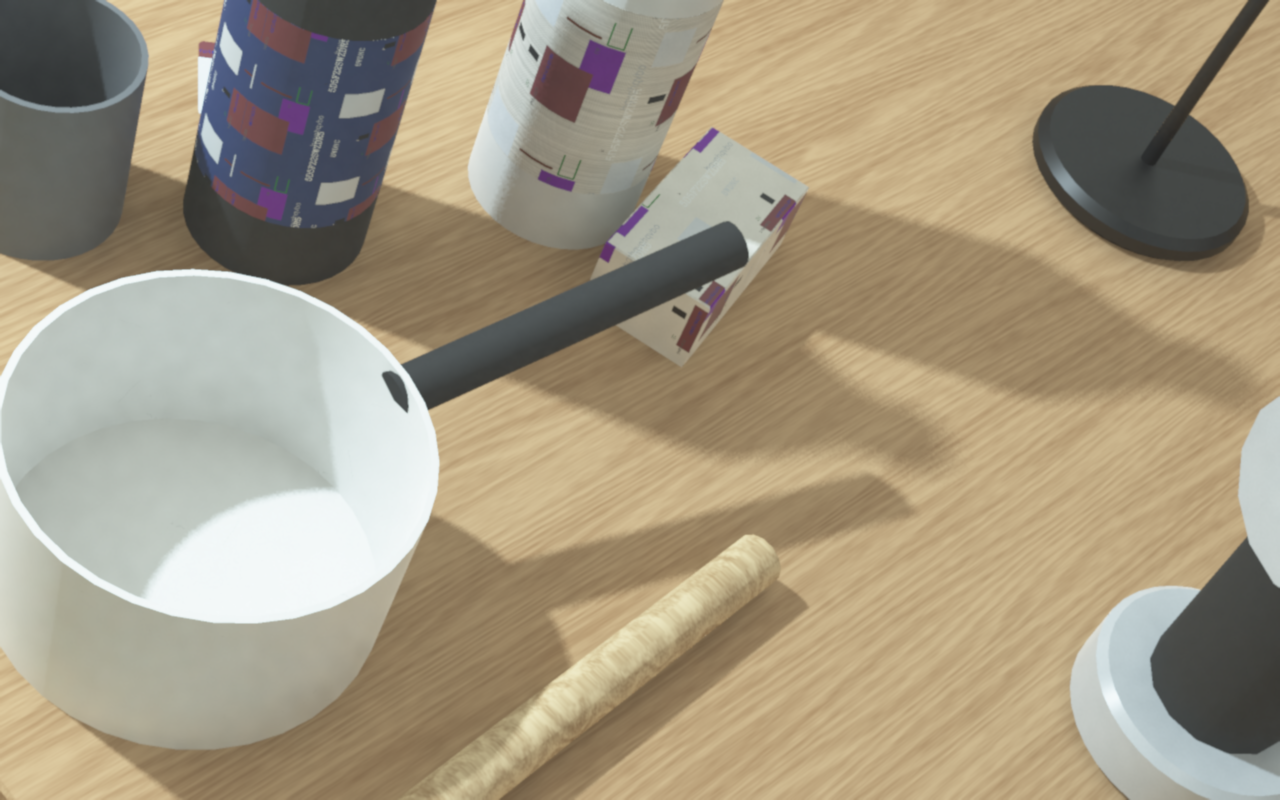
Q1. Say the depth of the spot at (1234,568).
A1. I'd estimate 0.929 m.

Q2. Distance, the pot seen at (240,487) to the box seen at (695,207)?
A2. I get 0.275 m.

Q3. Figure out the depth difference between the spot at (814,377) and the closer spot at (96,606)
A3. The spot at (814,377) sits 0.300 m further back.

Q4. Find the distance between the box seen at (695,207) and the camera.
A4. Maybe 1.072 m.

Q5. The pot seen at (240,487) closer than 0.4 m to the lens? Yes or no?
A5. no

Q6. Check if the spot at (879,25) is closer to camera than the spot at (144,451). Yes or no?
A6. no

